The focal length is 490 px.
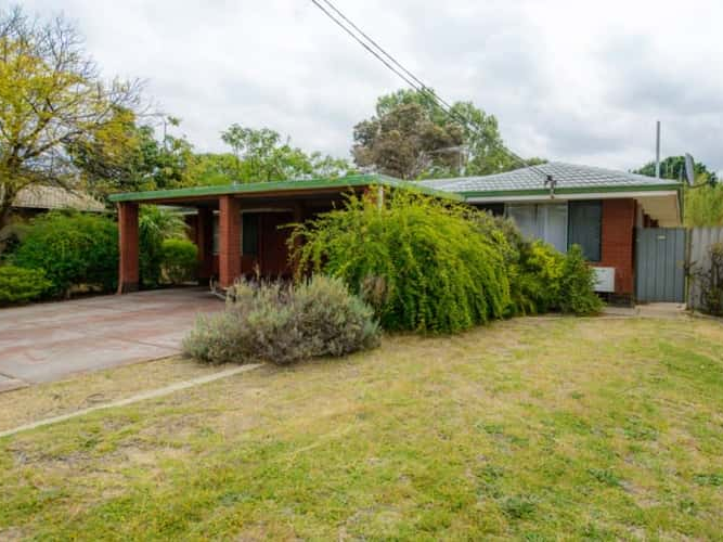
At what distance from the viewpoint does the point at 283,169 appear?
26924 millimetres

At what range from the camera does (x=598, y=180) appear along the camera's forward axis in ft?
38.1

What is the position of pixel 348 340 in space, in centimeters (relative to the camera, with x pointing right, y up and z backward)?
(-16, -90, -634)

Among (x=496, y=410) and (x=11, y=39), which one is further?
(x=11, y=39)

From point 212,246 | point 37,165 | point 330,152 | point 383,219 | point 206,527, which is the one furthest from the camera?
point 330,152

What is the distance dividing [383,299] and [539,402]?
358 centimetres

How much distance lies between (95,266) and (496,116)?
3486cm

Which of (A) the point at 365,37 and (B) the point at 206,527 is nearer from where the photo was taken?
(B) the point at 206,527

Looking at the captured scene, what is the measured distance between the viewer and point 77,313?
1010 centimetres

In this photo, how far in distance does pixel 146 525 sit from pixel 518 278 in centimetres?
867

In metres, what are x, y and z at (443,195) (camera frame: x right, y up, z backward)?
(1.81, 1.65, -10.78)

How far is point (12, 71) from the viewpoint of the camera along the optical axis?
41.5 feet

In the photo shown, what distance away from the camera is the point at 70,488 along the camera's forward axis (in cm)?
284

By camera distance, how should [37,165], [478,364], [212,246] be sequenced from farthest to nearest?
1. [212,246]
2. [37,165]
3. [478,364]

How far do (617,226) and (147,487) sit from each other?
11.1m

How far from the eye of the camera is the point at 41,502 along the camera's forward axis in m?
2.69

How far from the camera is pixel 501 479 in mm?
2963

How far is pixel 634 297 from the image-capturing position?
37.5ft

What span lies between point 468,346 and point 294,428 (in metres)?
3.78

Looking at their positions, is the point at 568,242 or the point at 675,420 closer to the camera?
the point at 675,420

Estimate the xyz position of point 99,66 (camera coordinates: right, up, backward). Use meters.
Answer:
(-7.47, 5.83, -14.24)

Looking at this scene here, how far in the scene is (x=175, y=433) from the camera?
3.68 m

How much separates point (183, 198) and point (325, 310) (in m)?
8.28
